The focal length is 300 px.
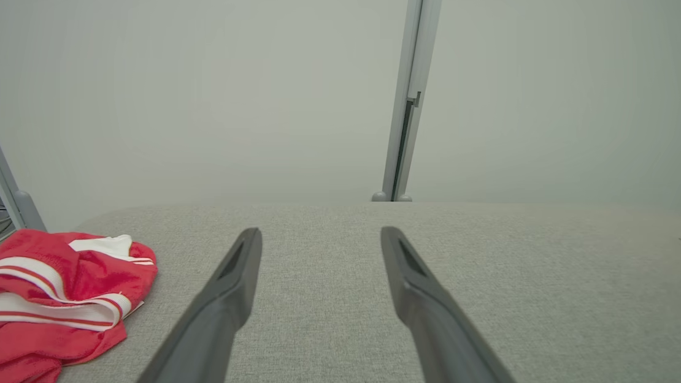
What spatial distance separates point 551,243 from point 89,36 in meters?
0.929

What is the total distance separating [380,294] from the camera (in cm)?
28.9

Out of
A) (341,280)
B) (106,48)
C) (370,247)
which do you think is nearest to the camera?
(341,280)

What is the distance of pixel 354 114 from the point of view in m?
0.749

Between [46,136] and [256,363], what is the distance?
2.792ft

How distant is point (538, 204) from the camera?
1.771ft

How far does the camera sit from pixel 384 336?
9.68 inches

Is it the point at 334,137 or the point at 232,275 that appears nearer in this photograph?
the point at 232,275

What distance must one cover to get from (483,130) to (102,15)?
0.893m

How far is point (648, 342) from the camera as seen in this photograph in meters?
0.254

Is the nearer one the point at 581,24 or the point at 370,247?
the point at 370,247

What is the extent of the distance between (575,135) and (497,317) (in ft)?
2.453

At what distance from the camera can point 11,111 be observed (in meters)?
0.659

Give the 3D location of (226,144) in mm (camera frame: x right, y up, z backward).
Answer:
(-284, 117, -749)

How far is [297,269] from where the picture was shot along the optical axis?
0.317 meters

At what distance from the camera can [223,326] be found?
0.067 meters

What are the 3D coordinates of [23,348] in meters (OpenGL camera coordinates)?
(-0.227, -0.112, -0.188)

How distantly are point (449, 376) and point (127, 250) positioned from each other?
14.24 inches

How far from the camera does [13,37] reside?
23.59 inches

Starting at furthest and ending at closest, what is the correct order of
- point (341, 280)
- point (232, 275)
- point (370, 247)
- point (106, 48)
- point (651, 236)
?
point (106, 48), point (651, 236), point (370, 247), point (341, 280), point (232, 275)

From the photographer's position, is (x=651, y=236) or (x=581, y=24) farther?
(x=581, y=24)

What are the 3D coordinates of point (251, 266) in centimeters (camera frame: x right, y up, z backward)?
(-2.7, -2.2, -8.7)

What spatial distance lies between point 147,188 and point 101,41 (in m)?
0.346
